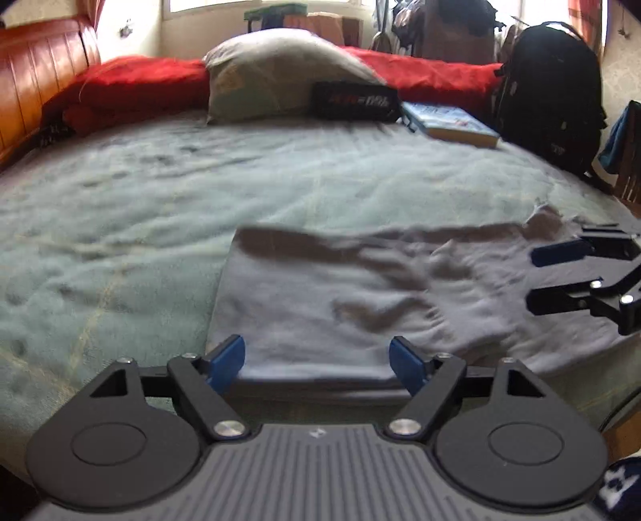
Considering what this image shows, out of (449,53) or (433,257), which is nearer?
(433,257)

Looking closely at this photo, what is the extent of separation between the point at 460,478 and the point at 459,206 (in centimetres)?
32.8

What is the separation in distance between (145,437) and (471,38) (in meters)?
2.231

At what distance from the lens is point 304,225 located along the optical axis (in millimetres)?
272

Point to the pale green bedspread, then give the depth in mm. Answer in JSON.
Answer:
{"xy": [160, 192], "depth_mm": 315}

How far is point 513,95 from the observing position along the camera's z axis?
578 millimetres

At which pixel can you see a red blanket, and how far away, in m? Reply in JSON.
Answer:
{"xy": [132, 88], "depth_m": 0.594}

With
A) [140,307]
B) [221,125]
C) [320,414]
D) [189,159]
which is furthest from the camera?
[221,125]

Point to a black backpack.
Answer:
(548, 95)

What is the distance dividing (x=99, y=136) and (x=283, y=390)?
82.1cm

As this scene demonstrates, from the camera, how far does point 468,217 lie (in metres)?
0.300

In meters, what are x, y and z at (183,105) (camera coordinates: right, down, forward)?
(-0.363, -0.447, 0.662)

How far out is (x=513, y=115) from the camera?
602 millimetres

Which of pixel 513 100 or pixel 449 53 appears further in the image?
pixel 449 53

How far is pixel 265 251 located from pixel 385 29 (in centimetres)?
212.0

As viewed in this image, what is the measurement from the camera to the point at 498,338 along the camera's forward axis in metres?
0.163

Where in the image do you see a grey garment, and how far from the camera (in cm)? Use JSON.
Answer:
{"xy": [341, 288], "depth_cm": 19.9}

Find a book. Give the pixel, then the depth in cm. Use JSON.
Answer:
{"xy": [448, 124], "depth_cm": 55.9}

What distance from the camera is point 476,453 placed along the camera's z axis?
0.157ft

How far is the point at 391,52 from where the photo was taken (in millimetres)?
1590

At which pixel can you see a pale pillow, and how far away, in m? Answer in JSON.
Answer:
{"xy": [277, 76], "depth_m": 0.567}

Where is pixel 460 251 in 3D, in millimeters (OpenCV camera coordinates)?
(128, -16, 244)

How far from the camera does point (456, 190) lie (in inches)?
13.65
